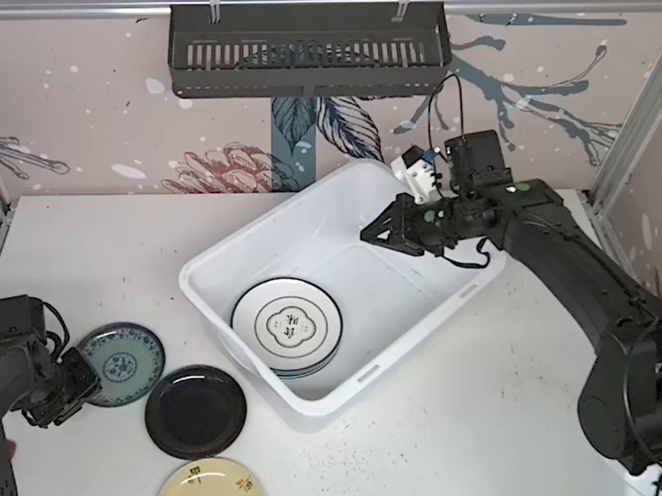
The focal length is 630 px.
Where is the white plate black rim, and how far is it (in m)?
(294, 325), 1.023 m
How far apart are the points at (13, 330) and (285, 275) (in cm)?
48.4
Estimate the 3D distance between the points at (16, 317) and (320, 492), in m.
0.469
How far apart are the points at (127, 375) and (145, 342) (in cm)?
6.0
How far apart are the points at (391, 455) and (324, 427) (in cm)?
10.4
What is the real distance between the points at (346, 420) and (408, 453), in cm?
9.9
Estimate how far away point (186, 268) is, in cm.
94.3
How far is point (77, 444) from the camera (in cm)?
92.7
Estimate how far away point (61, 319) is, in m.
0.837
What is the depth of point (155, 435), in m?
0.912
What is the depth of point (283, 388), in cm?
82.0
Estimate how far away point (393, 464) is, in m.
0.901
